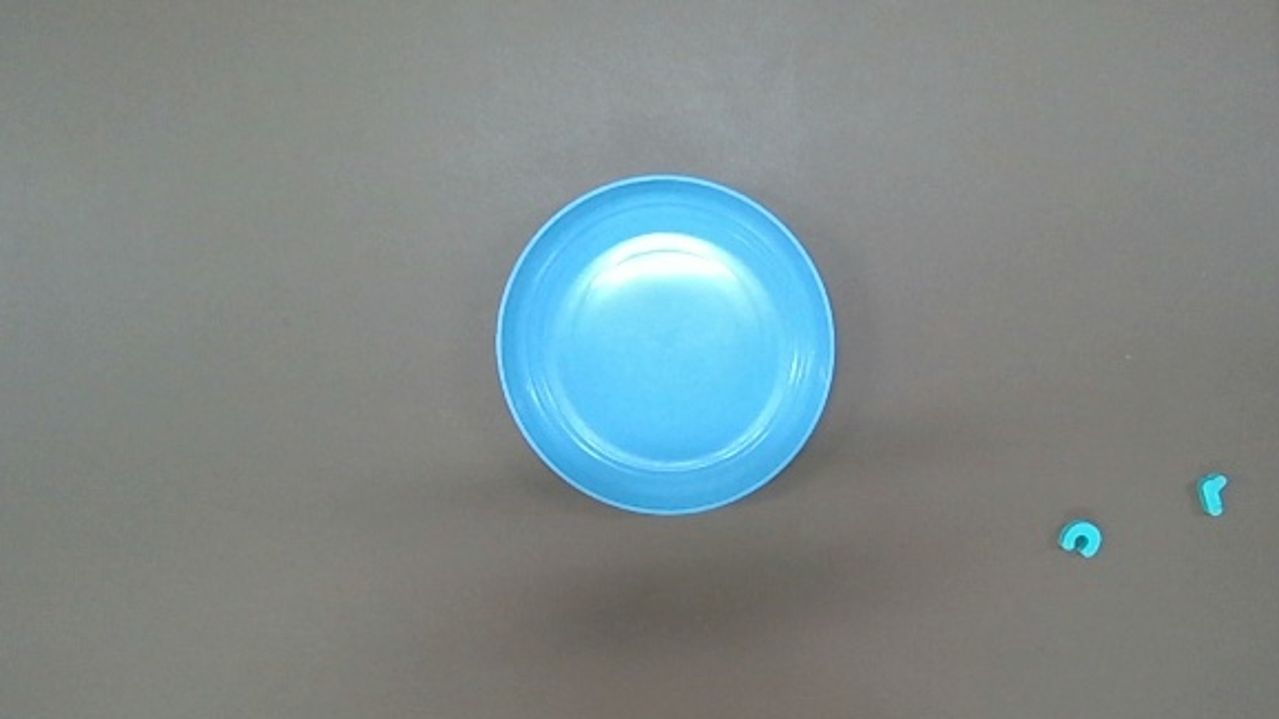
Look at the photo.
the blue plate measured width:
0.196 m
the blue plate camera depth:
0.519 m
